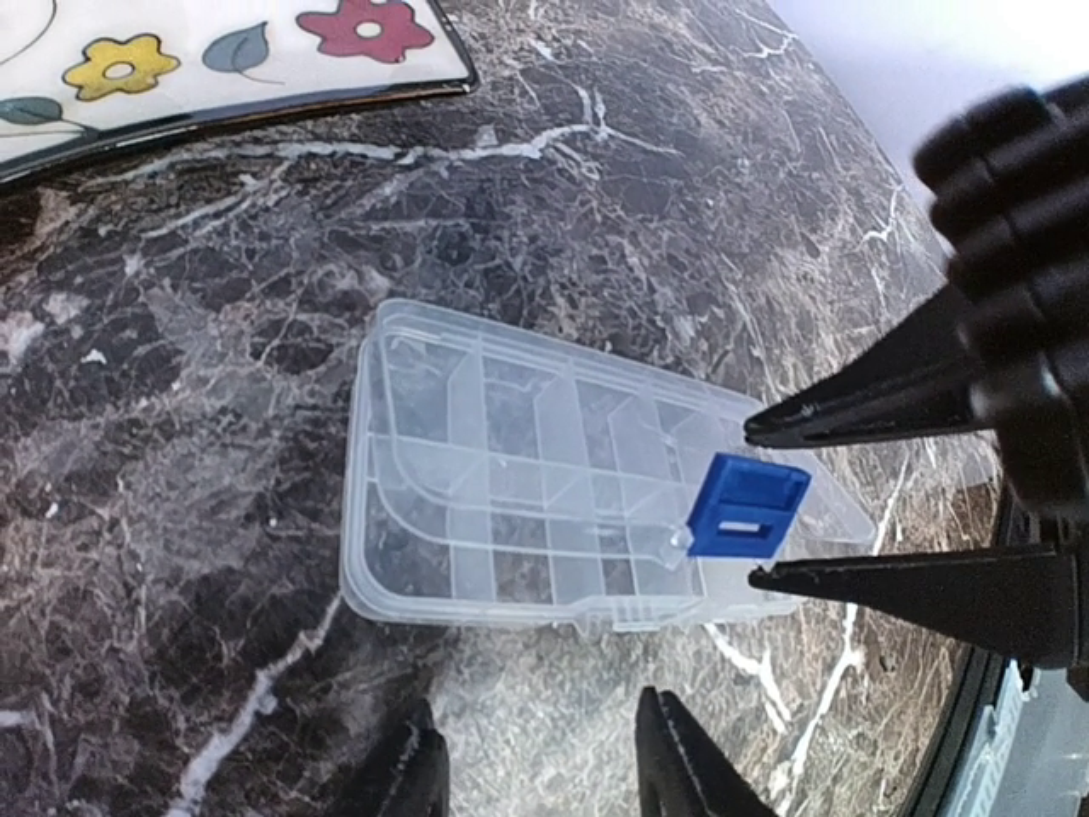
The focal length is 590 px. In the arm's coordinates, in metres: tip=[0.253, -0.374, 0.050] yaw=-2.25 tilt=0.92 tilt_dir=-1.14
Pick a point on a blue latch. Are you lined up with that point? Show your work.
Blue latch: pixel (746, 506)
Going straight down, the gripper lands at: (459, 699)
Offset right in the picture ≈ 0.053 m
Offset up in the picture ≈ 0.043 m
Picture right, in the arm's axes = (cos(yaw), sin(yaw)) = (cos(-2.25), sin(-2.25)) = (-0.628, -0.778)
Picture up, in the arm's axes = (-sin(yaw), cos(yaw)) = (0.778, -0.628)
Move = offset right × picture right + offset up × picture up = 0.053 × (-0.628, -0.778) + 0.043 × (0.778, -0.628) = (0.000, -0.068) m
Goal = tip + move = (0.253, -0.374) + (0.000, -0.068) = (0.253, -0.442) m
Distance to move = √(0.000² + (-0.068)²) = 0.068 m
Lined up (within 0.02 m)? 0.068 ≥ 0.02, so no
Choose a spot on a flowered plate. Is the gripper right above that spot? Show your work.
Flowered plate: pixel (99, 75)
Going straight down, the gripper lands at: (459, 699)
Offset right in the picture ≈ -0.121 m
Offset up in the picture ≈ 0.144 m
Picture right, in the arm's axes = (cos(yaw), sin(yaw)) = (cos(-2.25), sin(-2.25)) = (-0.628, -0.778)
Picture up, in the arm's axes = (-sin(yaw), cos(yaw)) = (0.778, -0.628)
Move = offset right × picture right + offset up × picture up = -0.121 × (-0.628, -0.778) + 0.144 × (0.778, -0.628) = (0.188, 0.004) m
Goal = tip + move = (0.253, -0.374) + (0.188, 0.004) = (0.441, -0.370) m
Distance to move = √(0.188² + 0.004²) = 0.188 m
Lined up (within 0.02 m)? 0.188 ≥ 0.02, so no
